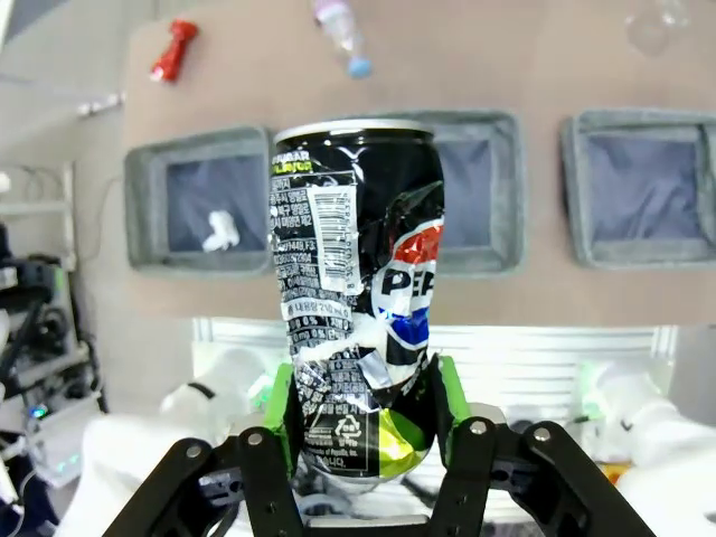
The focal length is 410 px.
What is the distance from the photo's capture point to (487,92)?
549 mm

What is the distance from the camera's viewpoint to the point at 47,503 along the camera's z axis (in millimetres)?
2039

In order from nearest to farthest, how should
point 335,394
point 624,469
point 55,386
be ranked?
point 335,394
point 624,469
point 55,386

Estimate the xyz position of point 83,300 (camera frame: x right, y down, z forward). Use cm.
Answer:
(-156.8, 12.9, 199.6)

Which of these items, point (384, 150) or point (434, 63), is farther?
point (434, 63)

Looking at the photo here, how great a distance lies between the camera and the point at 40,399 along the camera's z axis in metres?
1.760

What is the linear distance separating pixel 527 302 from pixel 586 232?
150 mm

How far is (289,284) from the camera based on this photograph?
0.120 m

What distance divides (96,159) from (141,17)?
0.815 meters

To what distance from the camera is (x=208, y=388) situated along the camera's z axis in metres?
0.697

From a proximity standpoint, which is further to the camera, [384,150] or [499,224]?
[499,224]

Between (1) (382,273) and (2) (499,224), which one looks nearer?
(1) (382,273)

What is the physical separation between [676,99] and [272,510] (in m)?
0.753

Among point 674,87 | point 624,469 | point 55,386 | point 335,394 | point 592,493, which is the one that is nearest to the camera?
point 592,493

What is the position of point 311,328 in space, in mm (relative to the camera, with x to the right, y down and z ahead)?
(-13, 15, 122)

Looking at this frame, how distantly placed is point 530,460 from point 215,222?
2.024 ft

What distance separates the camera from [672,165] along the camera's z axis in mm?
485

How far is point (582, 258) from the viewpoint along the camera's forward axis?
0.498 m

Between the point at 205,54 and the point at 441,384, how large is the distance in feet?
2.428

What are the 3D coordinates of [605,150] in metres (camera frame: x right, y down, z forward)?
(0.375, -0.191, 0.511)

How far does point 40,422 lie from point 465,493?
2499 mm

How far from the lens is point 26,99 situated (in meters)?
1.923

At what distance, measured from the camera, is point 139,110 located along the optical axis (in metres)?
0.686
